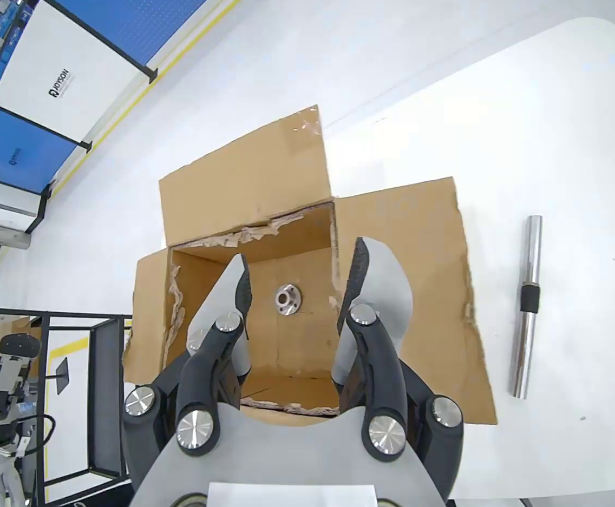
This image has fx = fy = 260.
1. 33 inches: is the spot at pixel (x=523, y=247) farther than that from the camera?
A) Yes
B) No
B) No
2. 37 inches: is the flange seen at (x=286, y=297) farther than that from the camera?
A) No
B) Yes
A) No
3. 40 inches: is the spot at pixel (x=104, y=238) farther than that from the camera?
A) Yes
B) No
A) Yes
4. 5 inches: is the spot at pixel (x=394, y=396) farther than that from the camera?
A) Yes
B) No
B) No
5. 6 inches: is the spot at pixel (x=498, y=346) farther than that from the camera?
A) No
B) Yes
B) Yes
